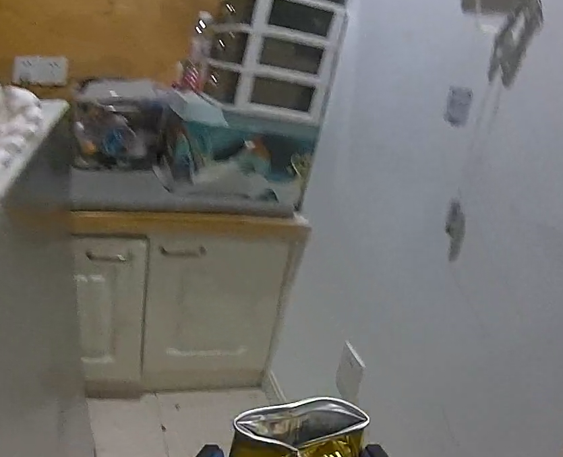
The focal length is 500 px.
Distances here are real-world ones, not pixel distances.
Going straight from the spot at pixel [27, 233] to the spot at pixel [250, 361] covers 92.1 centimetres.
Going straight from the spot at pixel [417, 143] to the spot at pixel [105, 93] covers 81.4 centimetres.
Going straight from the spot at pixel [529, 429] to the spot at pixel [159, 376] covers 95.4 centimetres.
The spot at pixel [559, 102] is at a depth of 53.6 centimetres.
